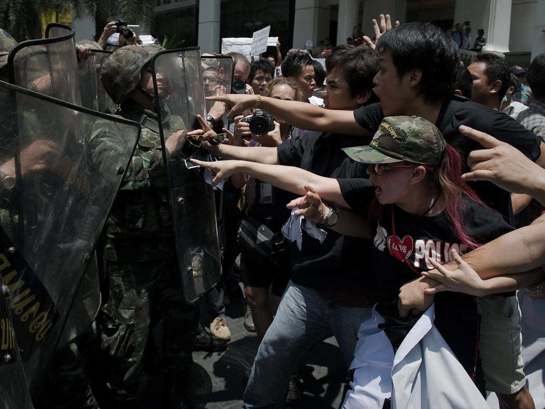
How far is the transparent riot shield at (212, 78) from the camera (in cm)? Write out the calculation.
Endpoints: (202, 55), (207, 113)
Real size ≈ 32.3 cm
Apparent size = √((207 - 202)² + (113 - 55)²) = 58 px
Focal length ≈ 470 px
Distance = focal length · real size / apparent size = 470 · 32.3 / 58 = 261.7 cm
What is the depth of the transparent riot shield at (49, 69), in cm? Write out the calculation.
Endpoints: (55, 22), (55, 97)
Real size ≈ 26.7 cm
Apparent size = 97 - 22 = 75 px
Distance = focal length · real size / apparent size = 470 · 26.7 / 75 = 167.3 cm
